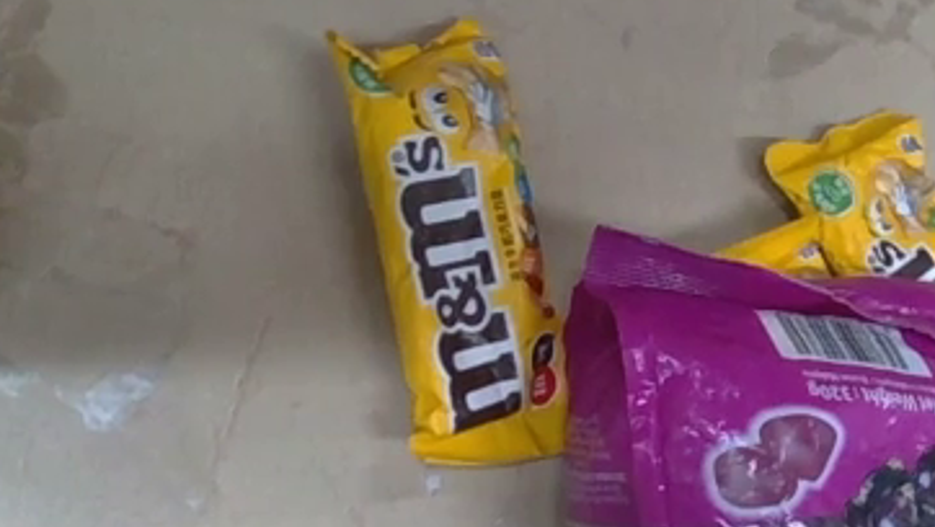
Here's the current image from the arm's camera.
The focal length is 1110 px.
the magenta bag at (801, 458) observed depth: 26.9 centimeters
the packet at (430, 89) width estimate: 4.4 centimeters
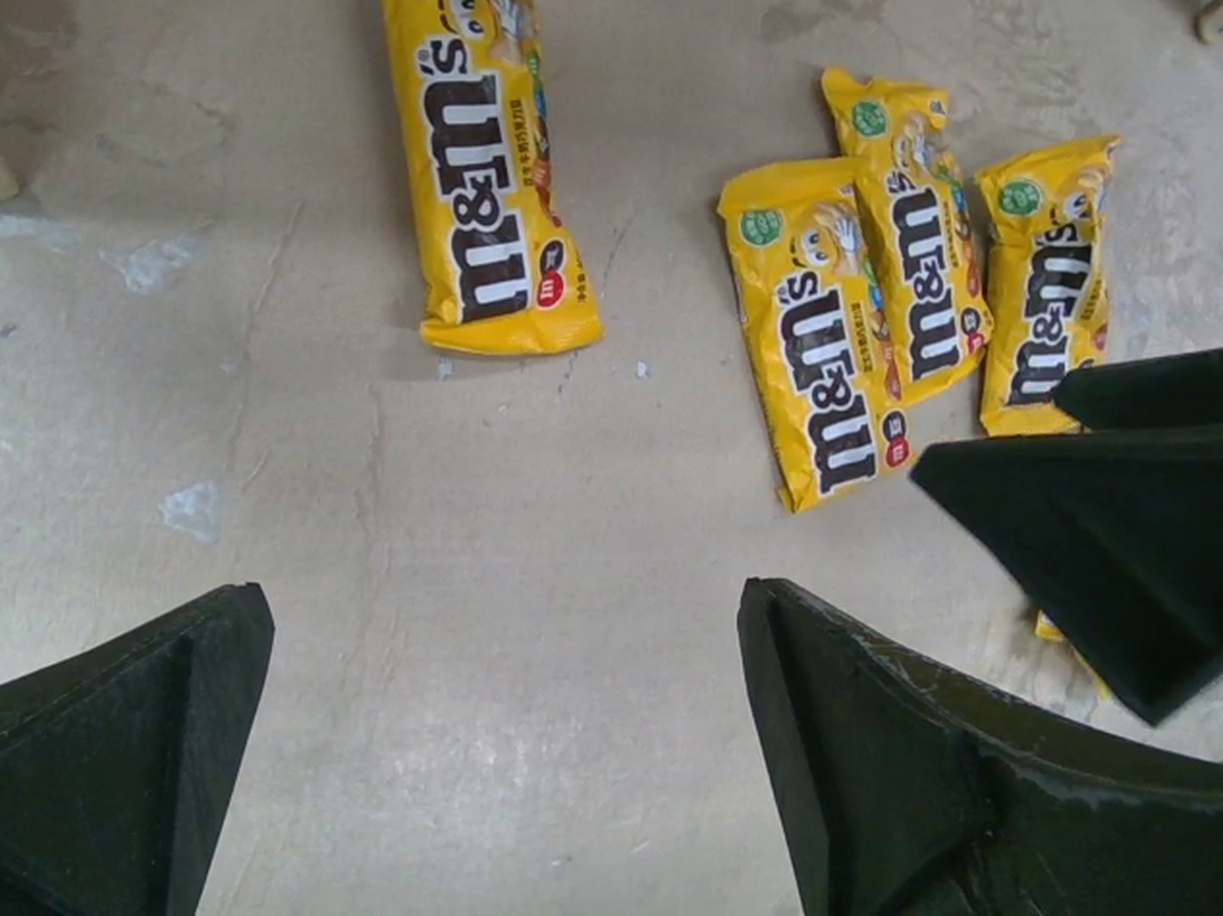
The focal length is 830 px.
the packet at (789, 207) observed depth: 29.2 centimeters
